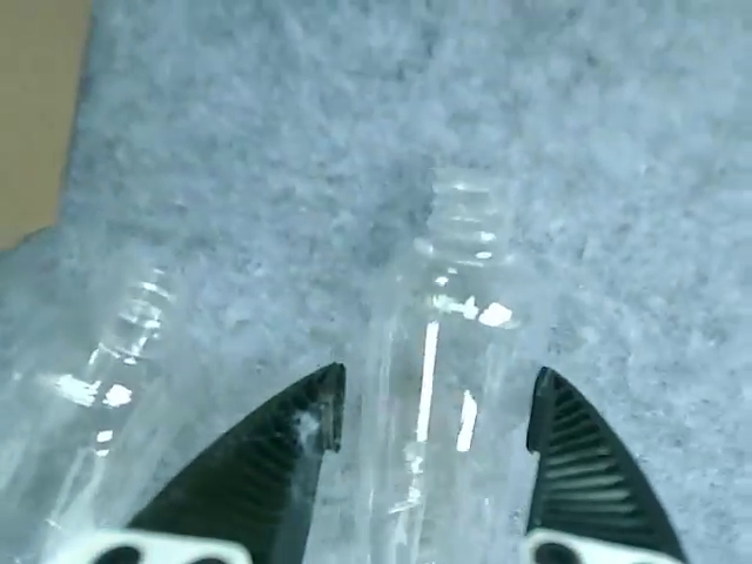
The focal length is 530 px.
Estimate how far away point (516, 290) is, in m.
0.14
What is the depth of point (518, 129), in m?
0.13
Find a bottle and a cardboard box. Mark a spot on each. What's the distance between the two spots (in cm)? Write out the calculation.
Bottle: pixel (82, 396), depth ≈ 15.6 cm
Cardboard box: pixel (42, 32), depth ≈ 10.8 cm
Offset across the image ≈ 8.7 cm
Depth offset = 15.6 − 10.8 = 4.8 cm
Distance = √(offset across the image² + depth offset²) = √(8.7² + 4.8²) = 9.9 cm
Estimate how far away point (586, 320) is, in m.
0.15
